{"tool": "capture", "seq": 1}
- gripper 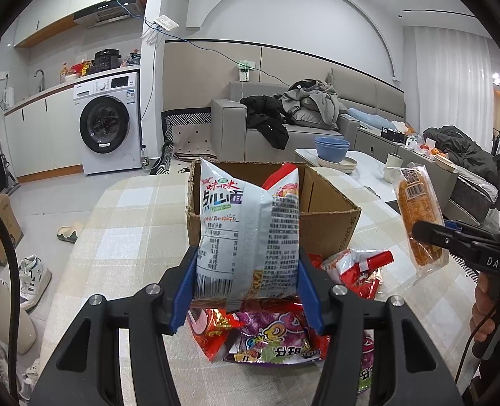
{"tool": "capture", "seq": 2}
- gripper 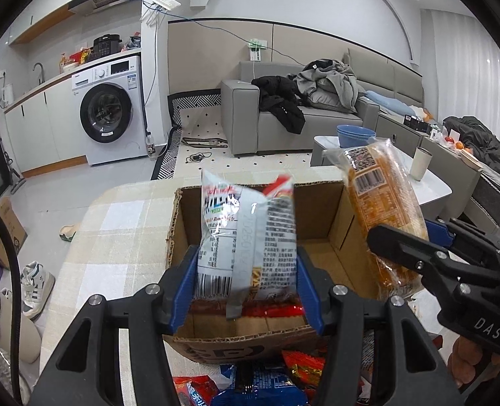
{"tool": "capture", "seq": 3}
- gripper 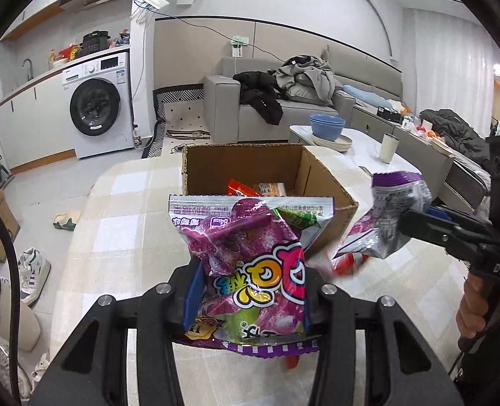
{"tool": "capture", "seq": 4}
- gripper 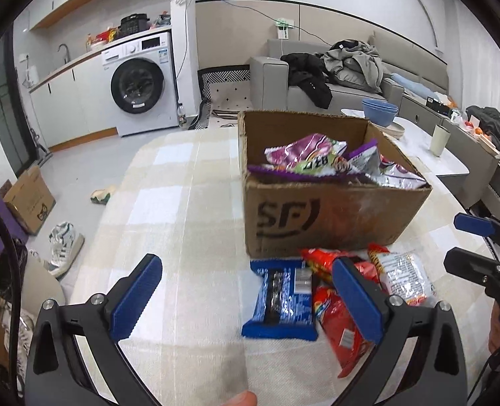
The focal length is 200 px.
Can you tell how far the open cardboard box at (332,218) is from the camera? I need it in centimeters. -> 22.2 centimeters.
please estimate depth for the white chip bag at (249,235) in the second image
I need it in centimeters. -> 10.6 centimeters.
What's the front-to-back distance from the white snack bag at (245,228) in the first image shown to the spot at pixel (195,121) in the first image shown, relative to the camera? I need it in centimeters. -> 212.3 centimeters.
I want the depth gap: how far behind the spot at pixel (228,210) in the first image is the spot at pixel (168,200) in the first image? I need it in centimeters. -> 39.7 centimeters.
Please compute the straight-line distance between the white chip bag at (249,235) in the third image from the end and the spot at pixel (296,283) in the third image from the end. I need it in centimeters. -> 3.6 centimeters.
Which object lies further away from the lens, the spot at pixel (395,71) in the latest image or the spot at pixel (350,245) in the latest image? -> The spot at pixel (395,71) in the latest image.
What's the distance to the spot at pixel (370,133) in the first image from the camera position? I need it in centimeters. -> 212.8 centimeters.
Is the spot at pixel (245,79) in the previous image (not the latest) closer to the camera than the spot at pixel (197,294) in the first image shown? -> No.
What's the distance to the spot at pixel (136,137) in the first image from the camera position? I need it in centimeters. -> 171.8 centimeters.
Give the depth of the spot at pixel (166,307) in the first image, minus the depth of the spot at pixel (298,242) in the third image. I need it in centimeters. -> -2.9 centimeters.
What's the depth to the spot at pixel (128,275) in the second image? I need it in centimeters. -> 30.6 centimeters.
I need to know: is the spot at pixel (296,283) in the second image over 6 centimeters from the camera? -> Yes.
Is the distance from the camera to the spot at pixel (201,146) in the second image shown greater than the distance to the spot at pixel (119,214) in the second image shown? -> Yes.
